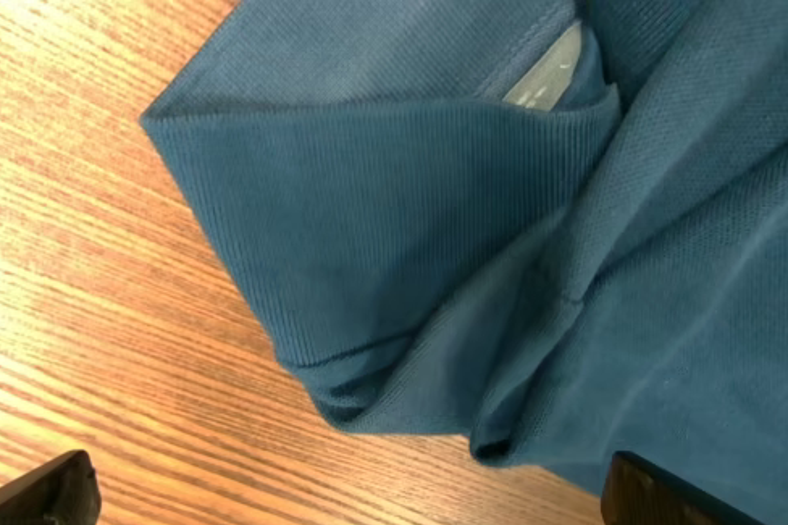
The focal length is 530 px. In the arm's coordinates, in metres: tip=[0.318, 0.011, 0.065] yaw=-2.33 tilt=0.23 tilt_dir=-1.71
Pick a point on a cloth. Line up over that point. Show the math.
Cloth: pixel (559, 283)
Spot straight below the gripper: (308, 324)
Gap right in the image ~ 0.079 m
Gap up in the image ~ 0.013 m
Image right, in the arm's axes = (cos(yaw), sin(yaw)) = (cos(-2.33), sin(-2.33)) = (-0.688, -0.725)
Image up, in the arm's axes = (-sin(yaw), cos(yaw)) = (0.725, -0.688)
Move = gap right * image right + gap up * image up = 0.079 * (-0.688, -0.725) + 0.013 * (0.725, -0.688) = (-0.045, -0.066) m
Goal = tip + move = (0.318, 0.011) + (-0.045, -0.066) = (0.273, -0.055) m
Distance to move = sqrt((-0.045)**2 + (-0.066)**2) = 0.080 m
Already lined up (within 0.02 m)? 0.080 >= 0.02, so no
